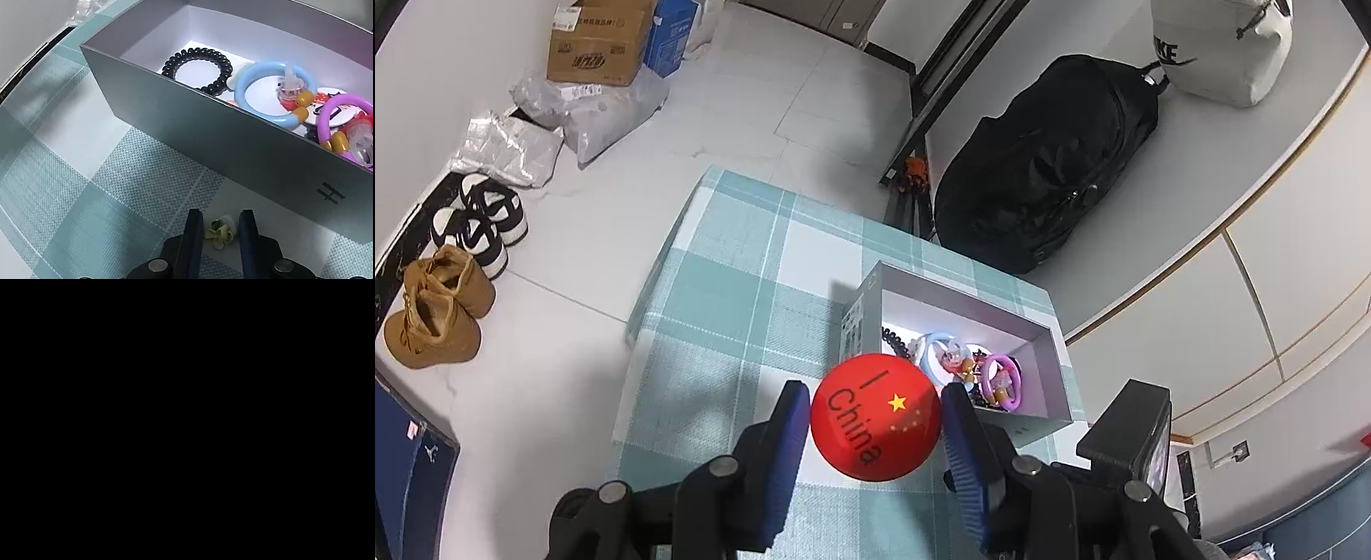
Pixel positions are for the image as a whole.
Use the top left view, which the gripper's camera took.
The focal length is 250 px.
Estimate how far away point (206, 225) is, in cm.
12.6
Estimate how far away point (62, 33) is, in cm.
79.4
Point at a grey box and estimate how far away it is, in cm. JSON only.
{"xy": [256, 156], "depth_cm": 10.2}
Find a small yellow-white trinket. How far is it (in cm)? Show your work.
Pixel: (221, 230)
Endpoints: (210, 241), (233, 220)
Span in pixels = √((233 − 210)² + (241 − 220)²) = 31 px
True span ≈ 1.6 cm
Depth = focal length × true span ÷ span in pixels = 250 × 1.6 ÷ 31 = 12.9 cm
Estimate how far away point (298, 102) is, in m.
0.144
